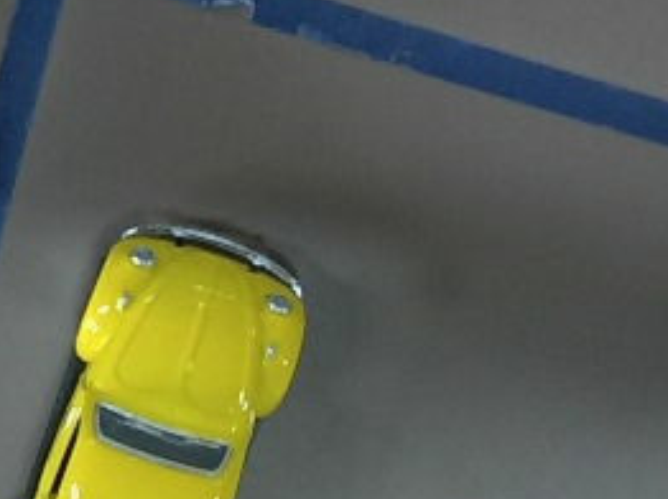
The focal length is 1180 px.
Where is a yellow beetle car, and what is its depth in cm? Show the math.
Pixel: (189, 334)
Edge pixels: (53, 433), (233, 498)
Span in the image = sqrt((233 - 53)**2 + (498 - 433)**2) = 191 px
Real span ~ 4.2 cm
Distance from the camera = focal length * real span / span in the image = 1180 * 4.2 / 191 = 25.9 cm
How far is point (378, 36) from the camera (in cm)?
26.4
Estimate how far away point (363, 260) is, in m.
0.273
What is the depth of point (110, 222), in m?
0.270
